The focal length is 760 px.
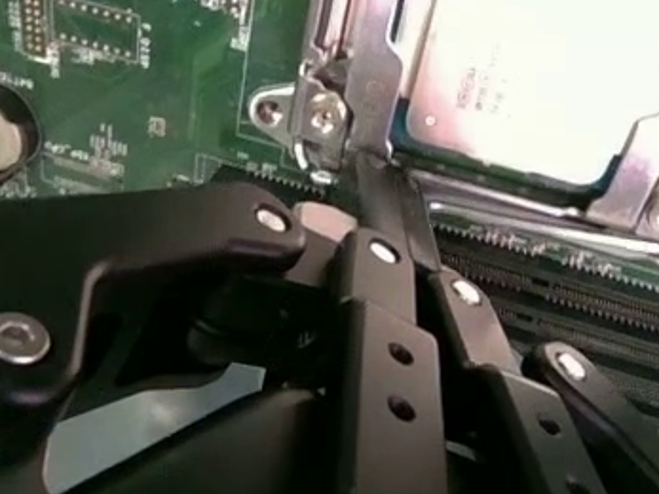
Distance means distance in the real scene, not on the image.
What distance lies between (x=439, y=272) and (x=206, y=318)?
0.147 ft

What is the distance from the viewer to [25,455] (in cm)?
7.4

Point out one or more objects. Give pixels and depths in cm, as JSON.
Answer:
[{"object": "cpu", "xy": [561, 35], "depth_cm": 12.9}]

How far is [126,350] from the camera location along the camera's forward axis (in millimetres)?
101

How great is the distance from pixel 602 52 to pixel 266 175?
75 mm

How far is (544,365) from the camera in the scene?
0.122 metres

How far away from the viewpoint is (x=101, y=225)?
9.4 centimetres

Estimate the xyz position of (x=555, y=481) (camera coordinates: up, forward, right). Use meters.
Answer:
(-0.027, 0.085, 0.026)

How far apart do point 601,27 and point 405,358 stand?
70 mm

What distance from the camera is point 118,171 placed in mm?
179

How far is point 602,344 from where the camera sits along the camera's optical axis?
0.170 metres

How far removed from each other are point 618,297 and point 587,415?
57 millimetres

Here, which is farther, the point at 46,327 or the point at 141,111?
the point at 141,111

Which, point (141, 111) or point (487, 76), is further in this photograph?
point (141, 111)

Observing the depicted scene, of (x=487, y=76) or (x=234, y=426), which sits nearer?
(x=234, y=426)

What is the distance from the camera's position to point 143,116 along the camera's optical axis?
6.64 inches

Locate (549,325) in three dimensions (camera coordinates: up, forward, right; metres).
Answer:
(-0.018, 0.171, 0.050)

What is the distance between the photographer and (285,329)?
0.376ft
